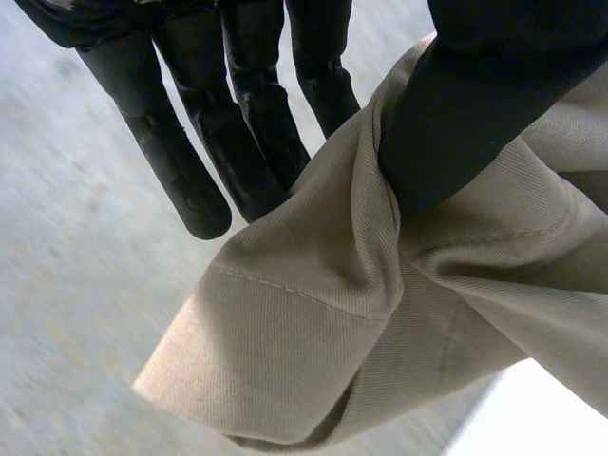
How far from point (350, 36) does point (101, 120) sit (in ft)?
1.96

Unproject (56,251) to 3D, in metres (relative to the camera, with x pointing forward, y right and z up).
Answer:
(0.655, -0.440, -0.036)

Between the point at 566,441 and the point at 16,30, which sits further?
the point at 16,30

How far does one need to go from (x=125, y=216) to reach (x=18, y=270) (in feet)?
0.64

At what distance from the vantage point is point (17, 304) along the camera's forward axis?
2.039 feet

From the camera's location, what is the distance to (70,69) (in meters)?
0.76

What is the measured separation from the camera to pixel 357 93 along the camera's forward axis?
853 millimetres

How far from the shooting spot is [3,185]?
67.5cm

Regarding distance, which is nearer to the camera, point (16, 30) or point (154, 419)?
point (154, 419)

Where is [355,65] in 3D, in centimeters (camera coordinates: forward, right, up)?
(87.8, 12.0, 39.3)

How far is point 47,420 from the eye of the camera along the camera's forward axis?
583 mm

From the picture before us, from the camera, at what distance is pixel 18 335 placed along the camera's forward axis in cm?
60.8

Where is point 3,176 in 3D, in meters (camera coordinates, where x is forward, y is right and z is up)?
(0.680, -0.555, 0.101)

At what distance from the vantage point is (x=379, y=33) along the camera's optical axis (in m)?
0.92

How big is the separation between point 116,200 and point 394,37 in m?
0.75

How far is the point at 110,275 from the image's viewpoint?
2.151 ft

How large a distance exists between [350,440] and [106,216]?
23.41 inches

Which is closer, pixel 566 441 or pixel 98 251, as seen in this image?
pixel 566 441

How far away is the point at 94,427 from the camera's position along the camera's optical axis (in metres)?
0.59

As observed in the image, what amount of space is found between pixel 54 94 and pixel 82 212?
261mm

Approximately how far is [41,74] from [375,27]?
2.474 feet
